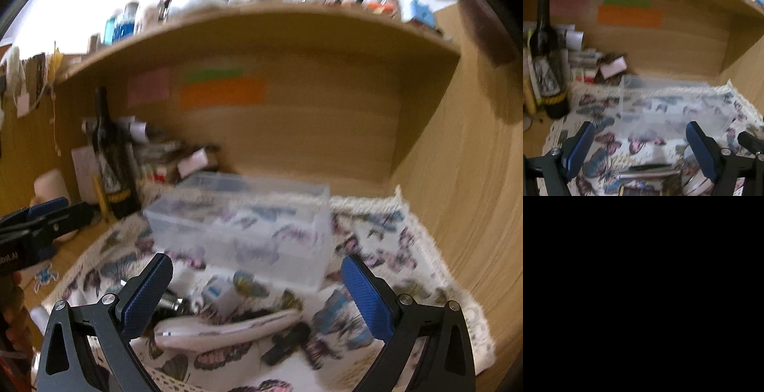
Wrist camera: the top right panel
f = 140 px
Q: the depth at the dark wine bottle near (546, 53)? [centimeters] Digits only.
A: 20.9
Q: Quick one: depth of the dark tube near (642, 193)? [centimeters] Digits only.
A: 18.3
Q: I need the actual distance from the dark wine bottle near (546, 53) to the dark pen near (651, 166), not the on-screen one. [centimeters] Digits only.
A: 28.5
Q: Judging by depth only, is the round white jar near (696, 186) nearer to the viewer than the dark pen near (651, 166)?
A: yes
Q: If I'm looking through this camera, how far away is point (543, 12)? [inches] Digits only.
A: 6.9
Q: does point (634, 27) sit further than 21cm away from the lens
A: yes
